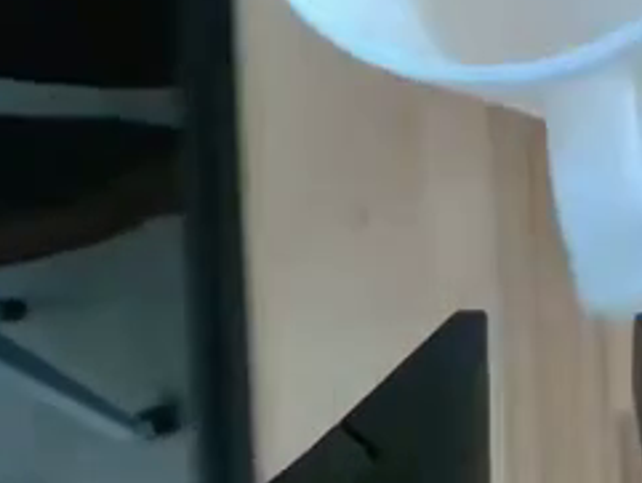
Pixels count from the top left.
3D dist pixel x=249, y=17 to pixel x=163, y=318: 44 in
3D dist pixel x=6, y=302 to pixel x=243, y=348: 51 in
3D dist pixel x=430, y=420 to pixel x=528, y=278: 5 in
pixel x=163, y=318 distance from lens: 53 in
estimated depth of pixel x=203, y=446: 10 in
